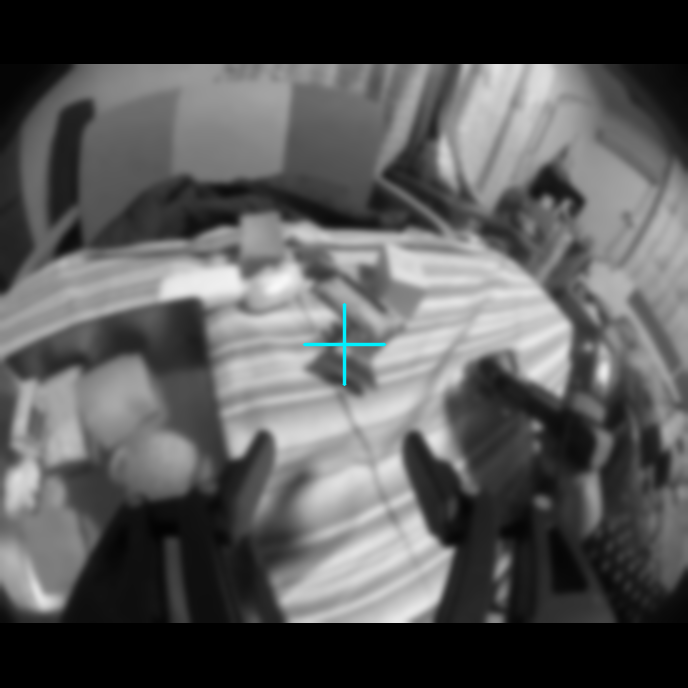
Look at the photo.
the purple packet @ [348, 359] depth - 222 millimetres
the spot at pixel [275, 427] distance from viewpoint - 195 millimetres
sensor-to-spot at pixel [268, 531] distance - 147 millimetres
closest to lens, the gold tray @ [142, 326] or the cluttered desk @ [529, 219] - the gold tray
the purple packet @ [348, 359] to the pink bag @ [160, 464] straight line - 166 millimetres
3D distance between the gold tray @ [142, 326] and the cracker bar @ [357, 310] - 217 millimetres
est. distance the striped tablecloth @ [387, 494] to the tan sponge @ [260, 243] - 288 millimetres
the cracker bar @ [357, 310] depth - 281 millimetres
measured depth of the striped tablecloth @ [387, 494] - 181 millimetres
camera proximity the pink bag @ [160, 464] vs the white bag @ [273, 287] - the pink bag
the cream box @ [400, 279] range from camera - 284 millimetres
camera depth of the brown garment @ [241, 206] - 408 millimetres
